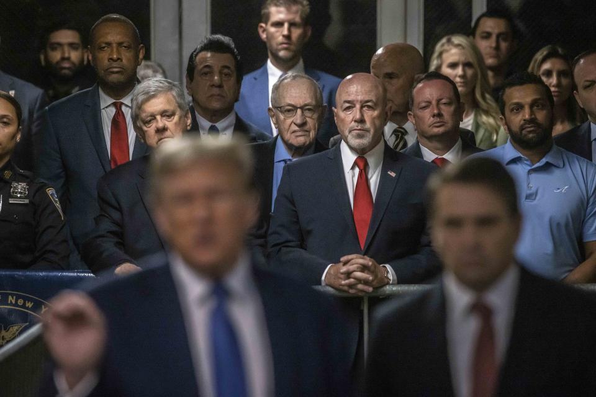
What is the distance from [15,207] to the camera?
11.4m

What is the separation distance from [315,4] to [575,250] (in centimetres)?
613

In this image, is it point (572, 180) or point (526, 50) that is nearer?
point (572, 180)

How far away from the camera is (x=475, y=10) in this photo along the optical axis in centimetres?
1612

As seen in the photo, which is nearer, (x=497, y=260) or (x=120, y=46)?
(x=497, y=260)

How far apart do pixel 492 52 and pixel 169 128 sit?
4041 millimetres

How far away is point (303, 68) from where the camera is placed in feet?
47.6

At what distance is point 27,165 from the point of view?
1366 cm

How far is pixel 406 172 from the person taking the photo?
10.5m

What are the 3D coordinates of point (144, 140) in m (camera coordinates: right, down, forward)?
(-0.81, -0.31, 11.27)

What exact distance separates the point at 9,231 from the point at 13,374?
14.2 ft

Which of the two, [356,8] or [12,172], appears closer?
[12,172]

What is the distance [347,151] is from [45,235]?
1844 mm

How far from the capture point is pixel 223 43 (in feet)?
43.9

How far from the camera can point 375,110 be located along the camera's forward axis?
11023 millimetres

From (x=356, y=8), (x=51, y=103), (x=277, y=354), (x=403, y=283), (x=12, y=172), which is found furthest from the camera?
(x=356, y=8)

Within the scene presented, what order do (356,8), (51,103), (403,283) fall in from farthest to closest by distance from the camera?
(356,8), (51,103), (403,283)

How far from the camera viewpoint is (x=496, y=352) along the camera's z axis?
499 cm

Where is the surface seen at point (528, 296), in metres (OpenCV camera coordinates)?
(0.54, 0.23, 5.03)

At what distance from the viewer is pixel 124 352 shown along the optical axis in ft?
15.9

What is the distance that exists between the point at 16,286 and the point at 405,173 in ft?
6.41

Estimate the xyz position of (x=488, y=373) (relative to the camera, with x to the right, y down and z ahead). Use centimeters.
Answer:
(44, 41, 497)

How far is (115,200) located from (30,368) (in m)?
3.54
